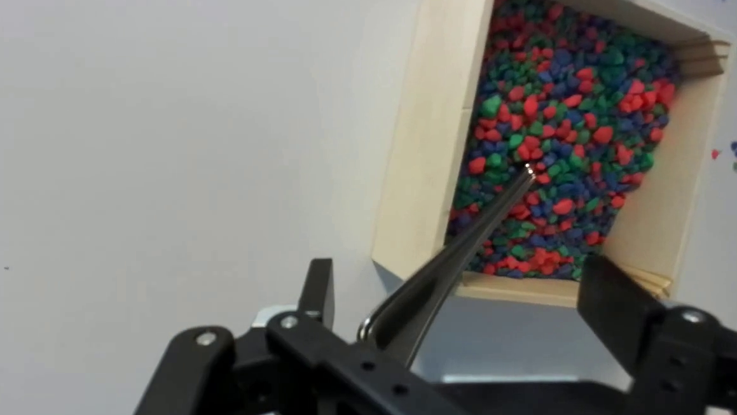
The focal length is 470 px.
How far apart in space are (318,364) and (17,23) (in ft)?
0.577

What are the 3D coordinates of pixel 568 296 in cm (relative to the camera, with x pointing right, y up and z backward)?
(9.1, -4.0, -21.0)

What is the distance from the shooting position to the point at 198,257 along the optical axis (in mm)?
206

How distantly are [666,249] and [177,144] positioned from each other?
229 mm

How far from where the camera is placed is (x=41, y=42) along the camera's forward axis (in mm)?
179

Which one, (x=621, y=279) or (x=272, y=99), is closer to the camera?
(x=621, y=279)

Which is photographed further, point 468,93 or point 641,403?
point 468,93

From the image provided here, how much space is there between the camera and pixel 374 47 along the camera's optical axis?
0.718 feet

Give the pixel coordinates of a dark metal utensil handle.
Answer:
[449, 263]

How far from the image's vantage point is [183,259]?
204mm

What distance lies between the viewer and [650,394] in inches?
3.17

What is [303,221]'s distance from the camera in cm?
21.8

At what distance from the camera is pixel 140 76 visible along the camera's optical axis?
0.624 ft

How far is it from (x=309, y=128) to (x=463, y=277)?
97 mm

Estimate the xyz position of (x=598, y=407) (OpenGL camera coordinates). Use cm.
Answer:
(4.3, -3.8, -8.7)

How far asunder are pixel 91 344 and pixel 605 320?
0.198 metres

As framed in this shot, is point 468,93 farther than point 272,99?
No

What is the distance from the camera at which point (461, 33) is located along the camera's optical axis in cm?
18.1

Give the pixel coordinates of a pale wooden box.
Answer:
(430, 132)
